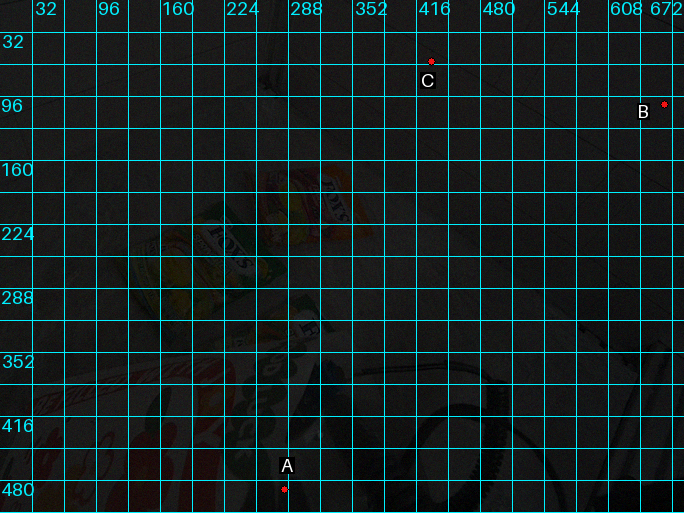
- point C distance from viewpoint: 660 mm.
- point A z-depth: 87 mm.
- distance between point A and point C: 666 mm.
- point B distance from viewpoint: 535 mm.
